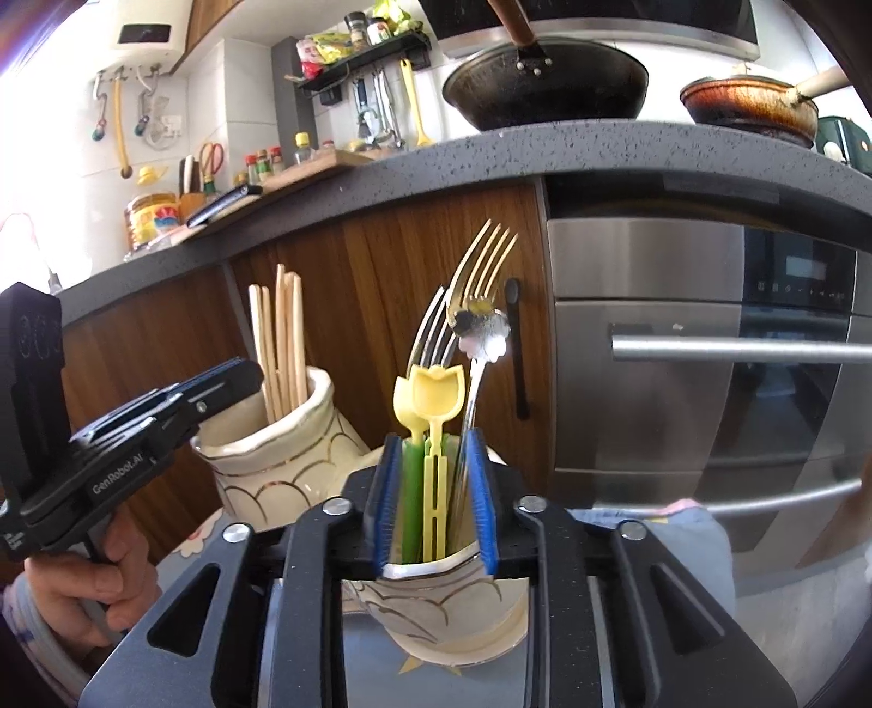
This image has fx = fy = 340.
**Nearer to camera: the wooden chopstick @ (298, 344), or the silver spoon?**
the silver spoon

